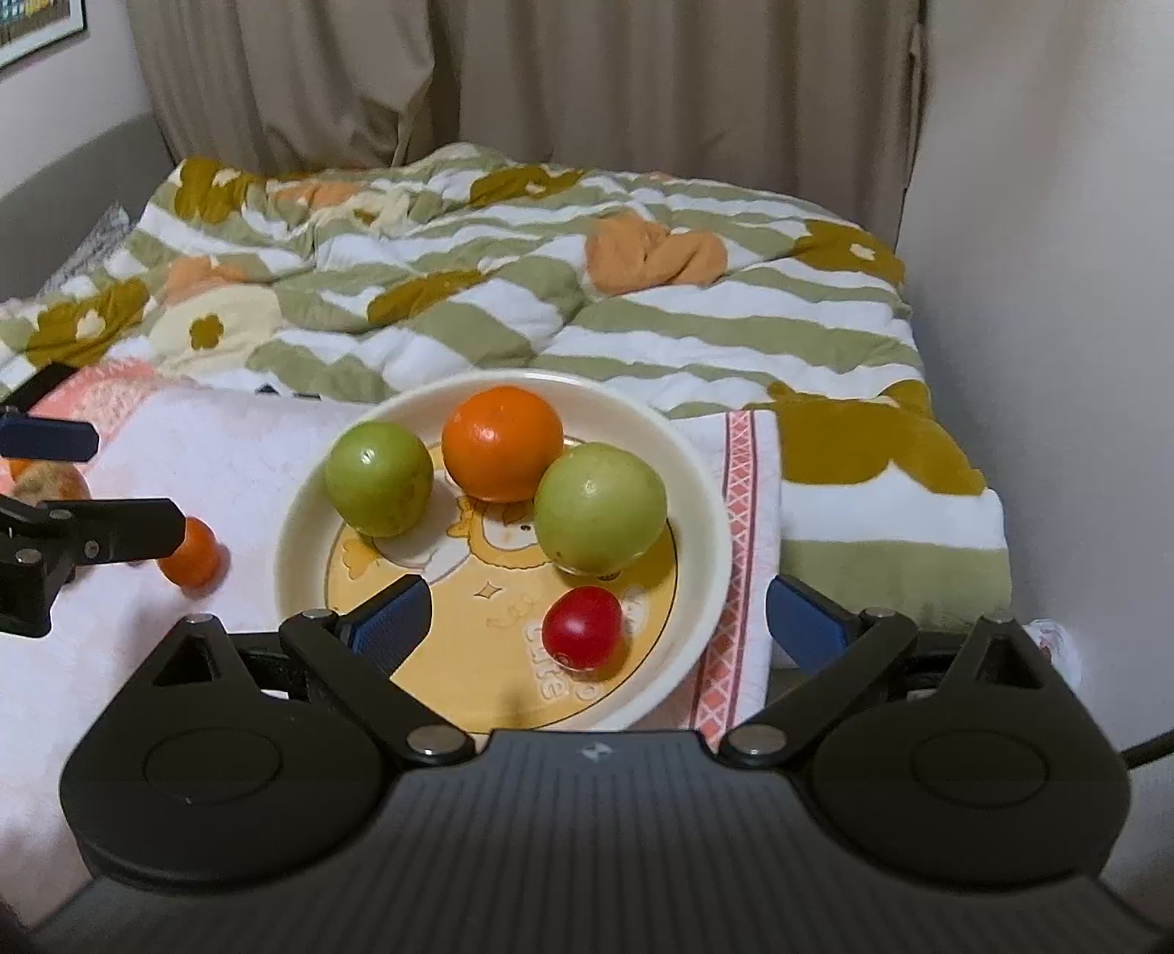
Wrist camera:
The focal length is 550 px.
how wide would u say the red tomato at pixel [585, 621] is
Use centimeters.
Approximately 2.9 centimeters.
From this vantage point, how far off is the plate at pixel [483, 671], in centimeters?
Approximately 20.6 centimeters.
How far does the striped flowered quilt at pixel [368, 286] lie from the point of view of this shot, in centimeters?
Approximately 76.3 centimeters.
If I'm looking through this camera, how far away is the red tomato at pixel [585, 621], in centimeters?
Approximately 19.6 centimeters.
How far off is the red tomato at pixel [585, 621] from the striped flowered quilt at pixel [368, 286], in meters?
Approximately 0.733 meters.
